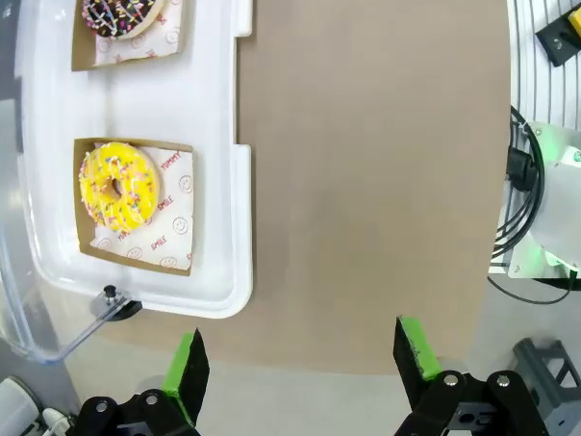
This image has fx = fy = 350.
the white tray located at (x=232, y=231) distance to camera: 32.9 cm.
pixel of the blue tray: No blue tray in view.
